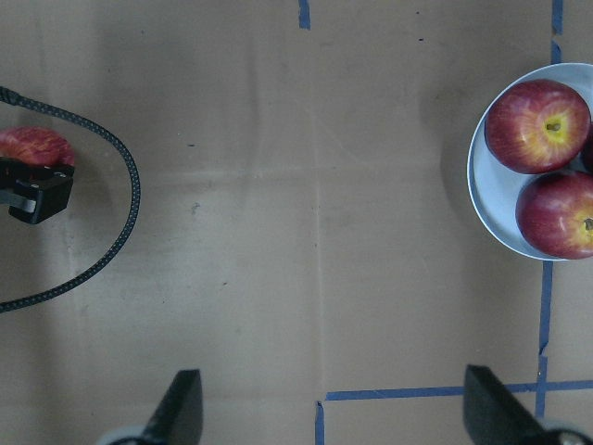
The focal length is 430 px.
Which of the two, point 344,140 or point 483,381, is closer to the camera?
point 483,381

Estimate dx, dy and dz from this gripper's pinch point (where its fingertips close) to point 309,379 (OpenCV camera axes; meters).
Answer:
(0.000, 0.107, 0.295)

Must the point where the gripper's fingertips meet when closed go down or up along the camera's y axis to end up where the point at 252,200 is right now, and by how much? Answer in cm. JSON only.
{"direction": "up", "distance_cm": 8.1}

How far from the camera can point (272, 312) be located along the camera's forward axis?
445 mm

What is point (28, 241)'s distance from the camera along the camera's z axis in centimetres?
43.3

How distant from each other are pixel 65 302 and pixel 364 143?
34.5 centimetres

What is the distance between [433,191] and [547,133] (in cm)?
11.2

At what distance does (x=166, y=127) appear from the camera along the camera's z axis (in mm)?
415

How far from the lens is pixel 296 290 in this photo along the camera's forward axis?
0.441m

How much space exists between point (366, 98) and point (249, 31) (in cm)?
12.6

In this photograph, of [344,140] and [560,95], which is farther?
[344,140]

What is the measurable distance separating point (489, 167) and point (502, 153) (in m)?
0.044

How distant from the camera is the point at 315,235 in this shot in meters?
0.432

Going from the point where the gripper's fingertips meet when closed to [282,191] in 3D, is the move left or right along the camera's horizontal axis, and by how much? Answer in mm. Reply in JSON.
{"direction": "left", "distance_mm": 28}

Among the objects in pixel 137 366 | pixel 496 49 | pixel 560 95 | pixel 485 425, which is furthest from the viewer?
pixel 137 366

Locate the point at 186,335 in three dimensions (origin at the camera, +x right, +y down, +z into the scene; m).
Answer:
(-0.116, 0.116, 0.448)

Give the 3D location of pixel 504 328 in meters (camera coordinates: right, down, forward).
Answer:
(0.216, 0.109, 0.447)

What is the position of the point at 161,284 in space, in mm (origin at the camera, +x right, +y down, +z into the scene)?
(-139, 61, 440)

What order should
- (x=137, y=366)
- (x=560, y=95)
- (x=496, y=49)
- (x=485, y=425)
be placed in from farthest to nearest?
(x=137, y=366)
(x=496, y=49)
(x=560, y=95)
(x=485, y=425)

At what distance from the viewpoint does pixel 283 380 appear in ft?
1.496

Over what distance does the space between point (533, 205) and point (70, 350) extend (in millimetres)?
477

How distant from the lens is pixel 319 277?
1.440 feet

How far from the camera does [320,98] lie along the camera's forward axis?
411mm

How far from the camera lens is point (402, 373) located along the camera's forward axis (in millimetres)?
455

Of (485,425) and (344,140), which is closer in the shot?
(485,425)

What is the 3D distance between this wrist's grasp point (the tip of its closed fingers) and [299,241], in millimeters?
276
